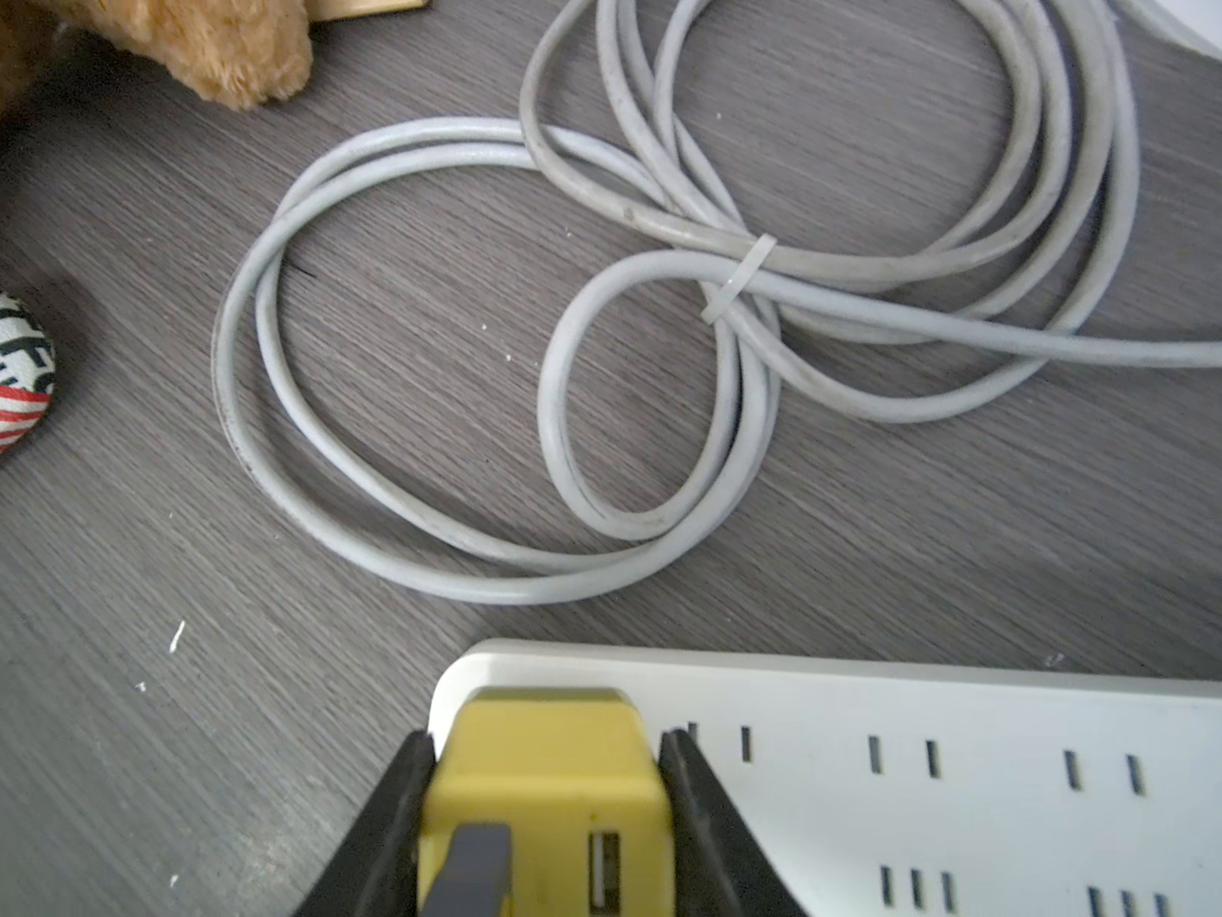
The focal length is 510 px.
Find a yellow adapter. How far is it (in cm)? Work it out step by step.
Location: (545, 766)
Opposite edges: (424, 803), (668, 803)
Apparent size = 668 - 424 = 244 px
Physical size ≈ 3.5 cm
Depth = focal length * physical size / apparent size = 510 * 3.5 / 244 = 7.3 cm
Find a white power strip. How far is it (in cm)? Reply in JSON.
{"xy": [927, 788], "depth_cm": 11.8}
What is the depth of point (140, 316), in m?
0.194
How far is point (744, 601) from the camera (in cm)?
15.2
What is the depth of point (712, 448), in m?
0.153
